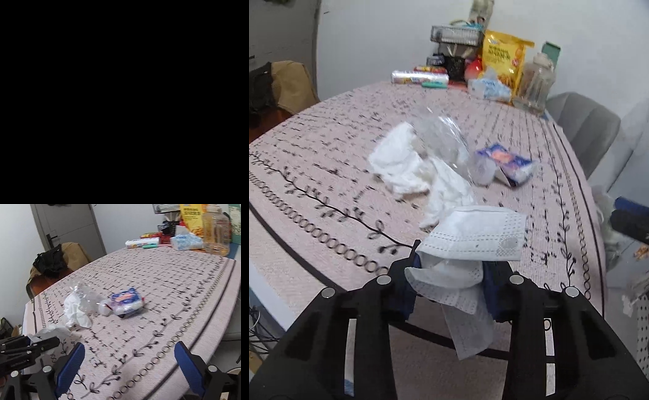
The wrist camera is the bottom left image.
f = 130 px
Comparing the yellow snack bag located at 193,214 with the grey door located at 68,212, the nearer to the camera is the yellow snack bag.
Of the tissue pack located at 185,241 and the surface at 77,306, the camera is closer to the surface at 77,306.
Of the surface at 182,347 and the surface at 231,272, the one in front from the camera's view is the surface at 182,347.
The camera depth at the surface at 32,376 is 2.4 inches.
